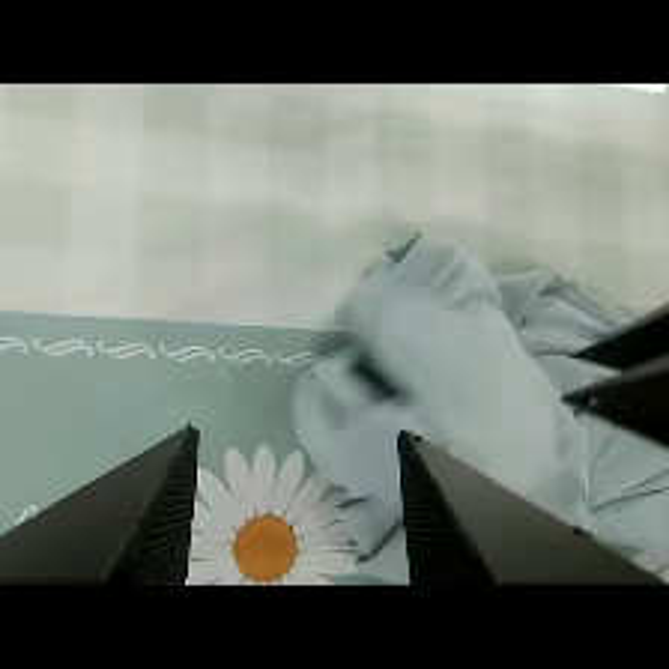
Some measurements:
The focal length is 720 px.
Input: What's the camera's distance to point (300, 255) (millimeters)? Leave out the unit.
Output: 445
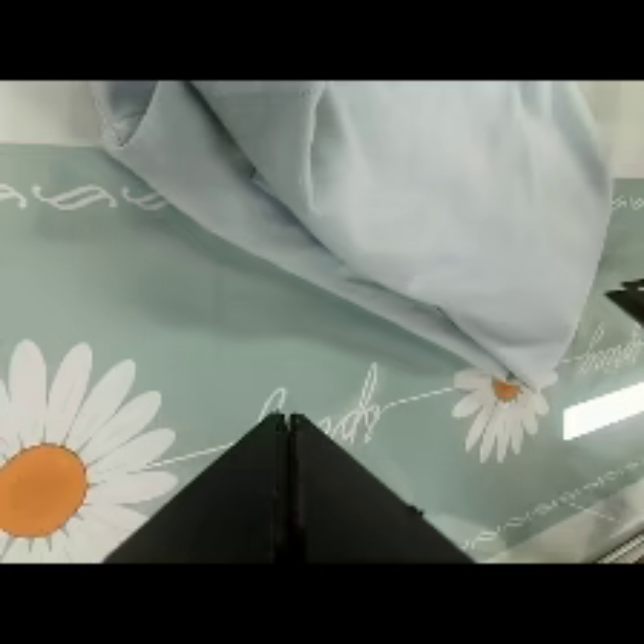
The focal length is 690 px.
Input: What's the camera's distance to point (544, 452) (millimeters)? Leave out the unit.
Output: 499
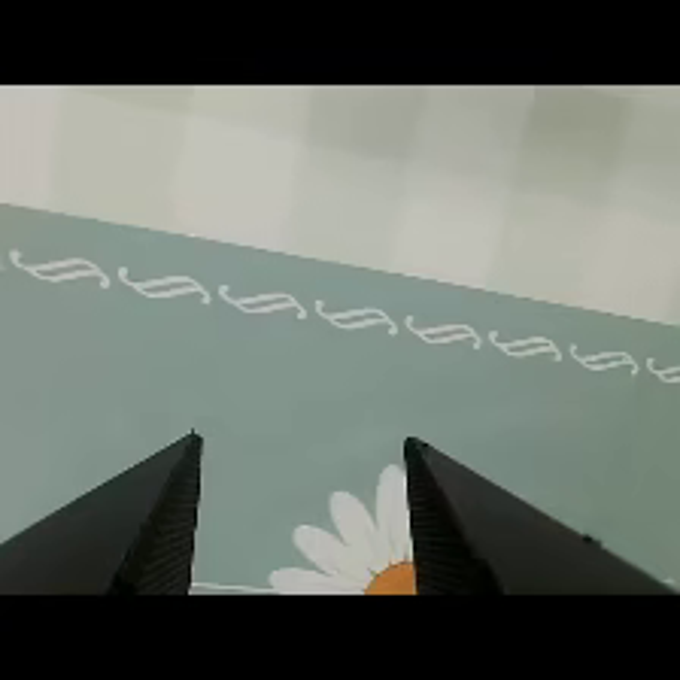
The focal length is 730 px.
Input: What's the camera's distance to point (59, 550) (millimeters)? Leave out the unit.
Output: 77
